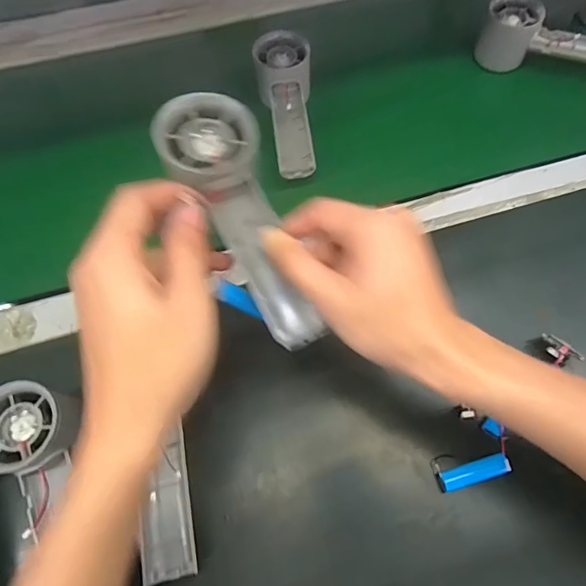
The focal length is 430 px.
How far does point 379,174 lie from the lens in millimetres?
673

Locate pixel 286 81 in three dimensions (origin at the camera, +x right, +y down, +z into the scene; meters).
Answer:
(-0.006, -0.213, 0.440)

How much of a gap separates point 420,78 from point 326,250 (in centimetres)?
45.2

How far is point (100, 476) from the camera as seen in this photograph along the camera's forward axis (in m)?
0.201

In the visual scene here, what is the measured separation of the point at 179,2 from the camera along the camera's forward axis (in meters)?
0.544

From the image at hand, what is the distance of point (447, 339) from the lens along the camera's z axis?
0.755ft

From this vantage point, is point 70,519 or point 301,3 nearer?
point 70,519

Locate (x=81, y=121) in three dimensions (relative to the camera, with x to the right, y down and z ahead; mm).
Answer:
(-398, -325, 851)

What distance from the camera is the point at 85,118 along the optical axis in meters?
0.852

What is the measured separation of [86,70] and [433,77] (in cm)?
62.9

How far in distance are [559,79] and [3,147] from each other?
2.789 feet

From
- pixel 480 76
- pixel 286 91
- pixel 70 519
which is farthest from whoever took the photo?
pixel 480 76

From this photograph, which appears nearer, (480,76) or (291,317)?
(291,317)

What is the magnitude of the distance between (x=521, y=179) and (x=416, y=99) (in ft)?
0.821

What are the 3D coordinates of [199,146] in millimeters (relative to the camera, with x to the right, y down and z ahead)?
(-57, -90, 270)

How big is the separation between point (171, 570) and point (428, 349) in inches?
8.65

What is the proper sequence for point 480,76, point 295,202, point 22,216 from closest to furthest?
point 480,76
point 295,202
point 22,216

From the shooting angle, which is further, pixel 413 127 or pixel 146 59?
pixel 146 59

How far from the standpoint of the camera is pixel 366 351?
0.236 metres

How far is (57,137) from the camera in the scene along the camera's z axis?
0.829 metres

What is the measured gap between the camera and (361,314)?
0.228 metres

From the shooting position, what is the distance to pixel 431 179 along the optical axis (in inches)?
25.13

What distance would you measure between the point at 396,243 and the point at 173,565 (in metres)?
0.249
